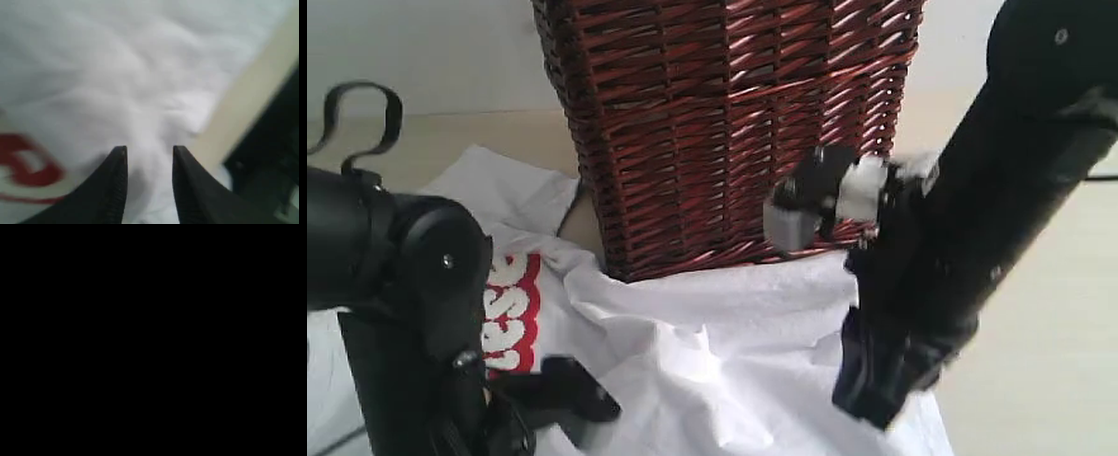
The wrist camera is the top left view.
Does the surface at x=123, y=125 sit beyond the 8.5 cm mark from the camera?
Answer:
Yep
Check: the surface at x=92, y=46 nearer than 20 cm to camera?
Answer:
Yep
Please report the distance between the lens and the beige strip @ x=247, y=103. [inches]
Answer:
8.0
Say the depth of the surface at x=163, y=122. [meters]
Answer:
0.175
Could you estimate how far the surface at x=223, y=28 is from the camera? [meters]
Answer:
0.156
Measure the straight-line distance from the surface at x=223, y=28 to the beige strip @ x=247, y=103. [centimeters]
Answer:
7.9
